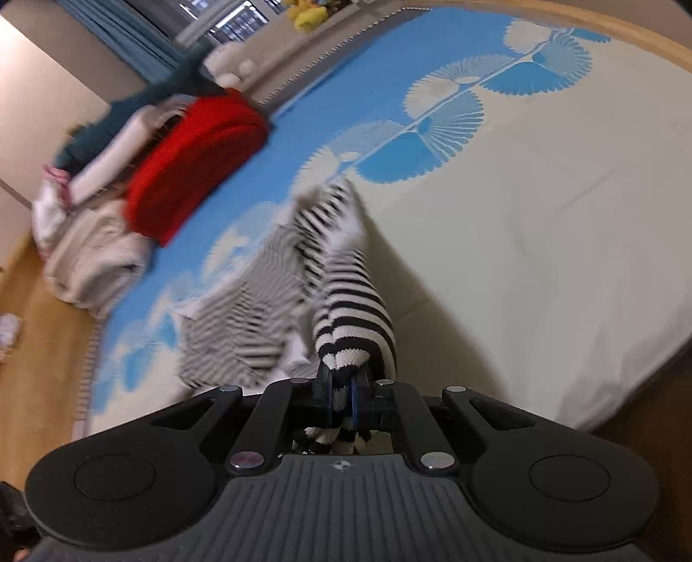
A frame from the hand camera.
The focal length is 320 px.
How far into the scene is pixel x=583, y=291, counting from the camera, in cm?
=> 25.5 centimetres
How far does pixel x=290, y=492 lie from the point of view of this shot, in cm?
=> 4.8 centimetres
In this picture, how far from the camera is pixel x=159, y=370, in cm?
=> 68.3 centimetres
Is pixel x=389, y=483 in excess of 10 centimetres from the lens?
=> Nope
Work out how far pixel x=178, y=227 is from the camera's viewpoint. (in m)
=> 1.050 metres
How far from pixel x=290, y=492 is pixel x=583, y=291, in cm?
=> 32.3 centimetres
